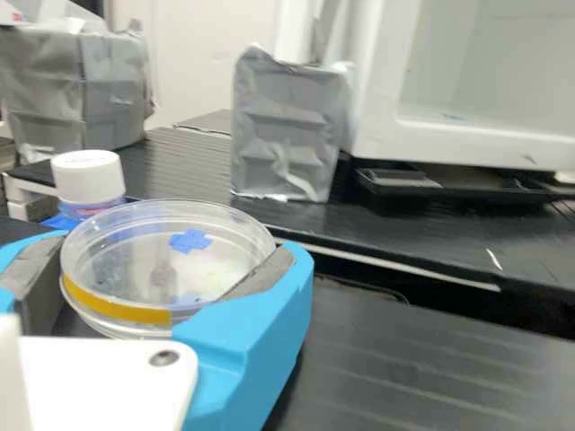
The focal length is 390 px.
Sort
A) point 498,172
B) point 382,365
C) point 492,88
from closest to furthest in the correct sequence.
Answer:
1. point 382,365
2. point 498,172
3. point 492,88

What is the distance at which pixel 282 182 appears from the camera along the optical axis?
347 millimetres

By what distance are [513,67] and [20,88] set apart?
0.603 metres

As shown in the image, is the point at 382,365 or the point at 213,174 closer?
the point at 382,365

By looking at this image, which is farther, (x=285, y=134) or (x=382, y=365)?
(x=285, y=134)

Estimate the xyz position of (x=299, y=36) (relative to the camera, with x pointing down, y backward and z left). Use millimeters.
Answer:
(-138, -303, -7)

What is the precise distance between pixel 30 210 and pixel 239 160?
7.48 inches

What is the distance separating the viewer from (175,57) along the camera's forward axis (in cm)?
108.5

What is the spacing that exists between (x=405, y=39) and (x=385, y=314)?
237mm

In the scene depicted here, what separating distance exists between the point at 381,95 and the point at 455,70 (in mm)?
393

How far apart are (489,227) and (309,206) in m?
0.158

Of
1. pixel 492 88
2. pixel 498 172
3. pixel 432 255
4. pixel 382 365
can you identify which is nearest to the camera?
pixel 382 365

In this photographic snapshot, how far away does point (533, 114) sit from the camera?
1.709 ft

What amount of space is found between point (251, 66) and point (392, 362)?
241 millimetres

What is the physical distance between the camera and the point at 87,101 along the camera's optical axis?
1.234ft

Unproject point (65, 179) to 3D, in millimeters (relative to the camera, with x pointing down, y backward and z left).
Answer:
(-23, -255, 146)

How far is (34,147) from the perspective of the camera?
403 millimetres

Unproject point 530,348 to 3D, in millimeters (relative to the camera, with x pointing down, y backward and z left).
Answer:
(63, -186, -112)

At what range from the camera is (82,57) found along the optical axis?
14.12 inches

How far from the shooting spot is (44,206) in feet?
1.161

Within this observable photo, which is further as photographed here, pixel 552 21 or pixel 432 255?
pixel 552 21

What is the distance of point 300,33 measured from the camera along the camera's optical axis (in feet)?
0.996

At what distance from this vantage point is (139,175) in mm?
372
